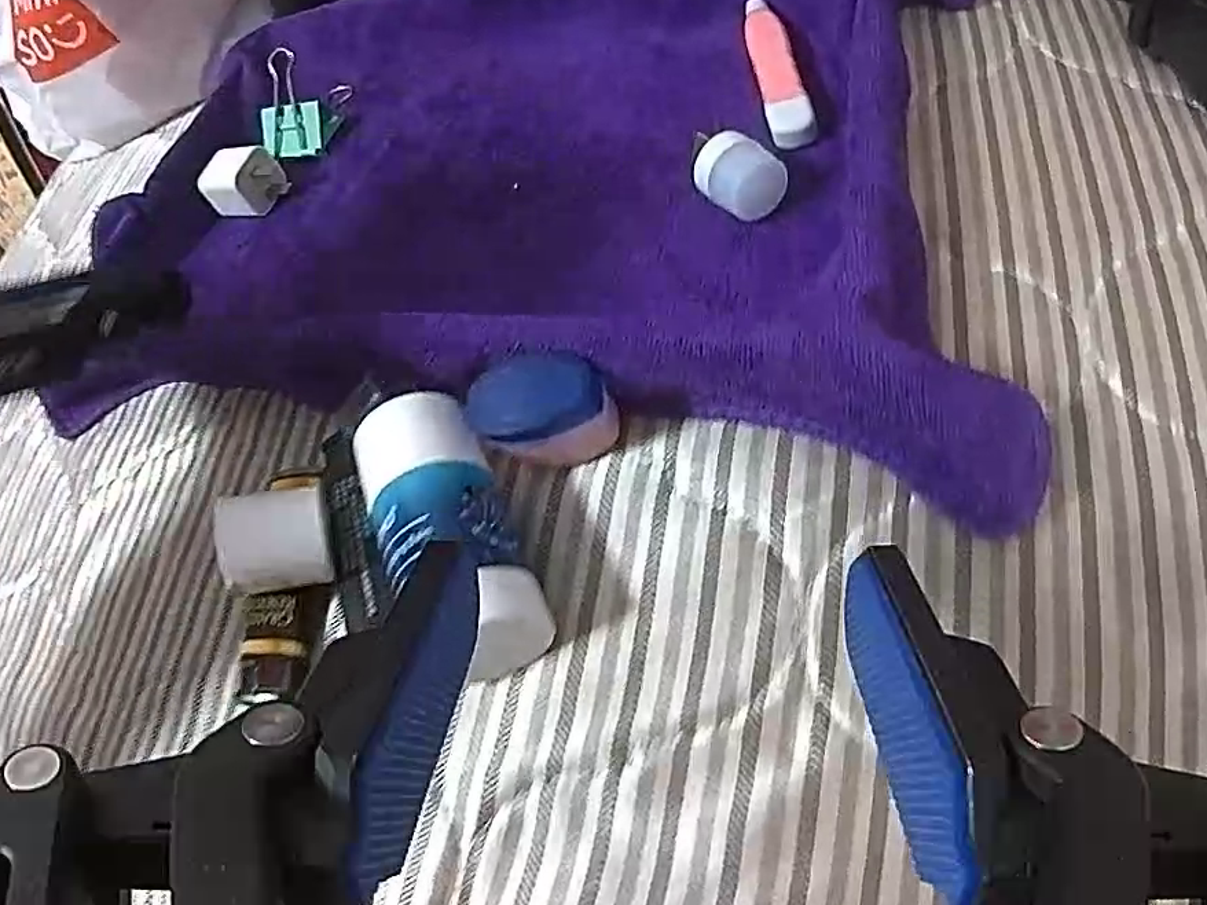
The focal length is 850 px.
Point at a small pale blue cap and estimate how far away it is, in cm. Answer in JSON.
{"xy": [738, 173], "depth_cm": 25.7}
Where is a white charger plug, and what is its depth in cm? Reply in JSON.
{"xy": [237, 180], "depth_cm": 33.7}
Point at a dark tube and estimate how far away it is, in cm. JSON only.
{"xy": [281, 608], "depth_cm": 22.8}
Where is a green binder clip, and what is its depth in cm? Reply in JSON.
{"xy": [296, 123], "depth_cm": 36.3}
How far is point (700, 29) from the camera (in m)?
0.338
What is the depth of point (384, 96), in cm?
38.1
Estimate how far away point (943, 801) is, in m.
0.072
